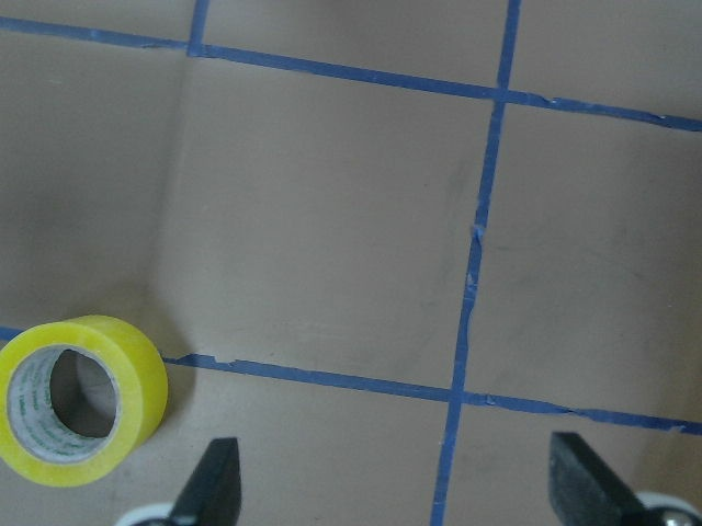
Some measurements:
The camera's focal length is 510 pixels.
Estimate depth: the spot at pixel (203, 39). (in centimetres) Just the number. 39.3
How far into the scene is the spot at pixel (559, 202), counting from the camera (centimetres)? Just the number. 39.7
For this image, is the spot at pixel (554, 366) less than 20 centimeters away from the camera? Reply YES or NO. NO.
